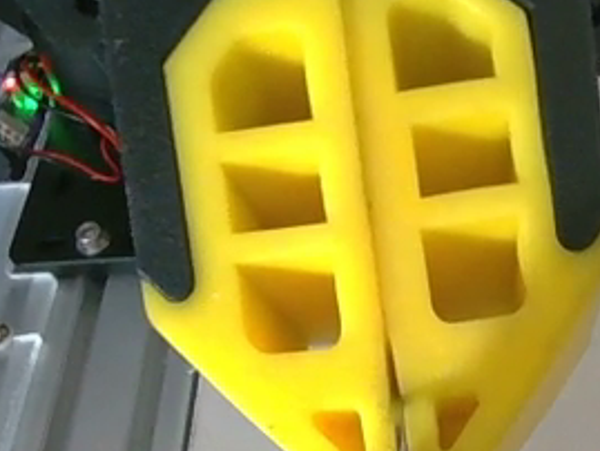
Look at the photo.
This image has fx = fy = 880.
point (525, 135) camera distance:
90 millimetres
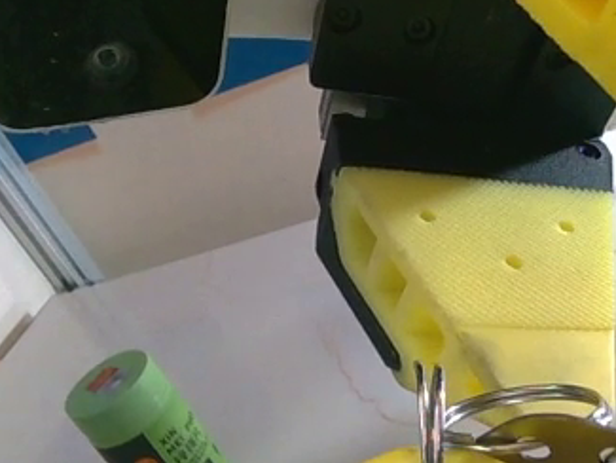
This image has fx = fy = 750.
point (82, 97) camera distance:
133 millimetres
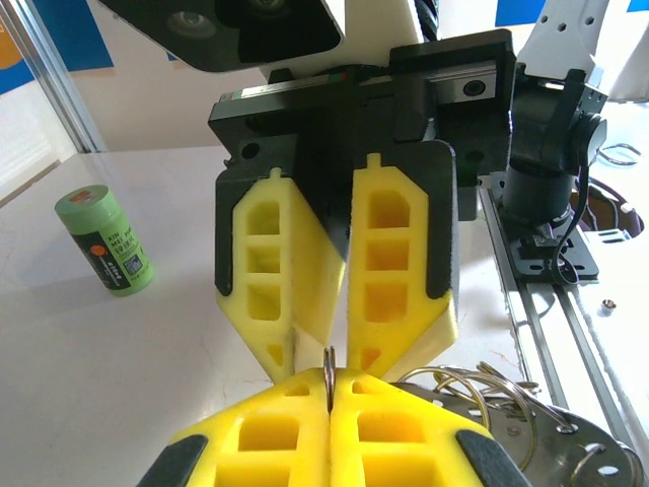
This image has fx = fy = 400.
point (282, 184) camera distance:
113 millimetres
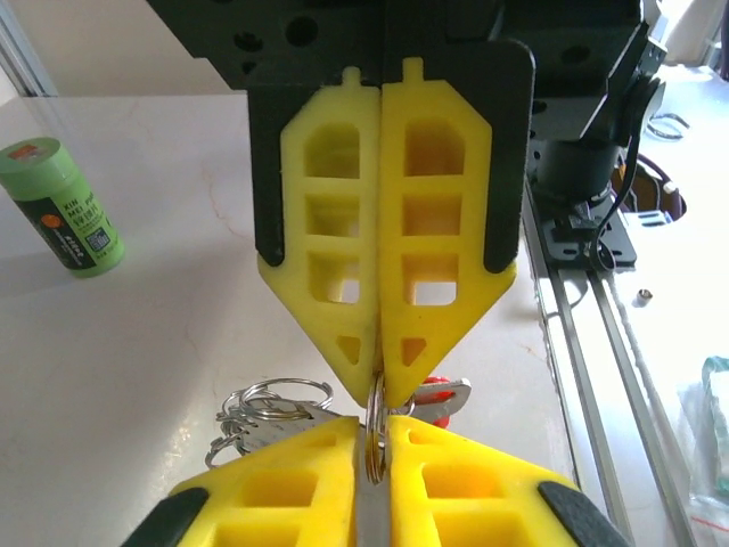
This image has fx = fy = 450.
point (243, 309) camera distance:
349 millimetres
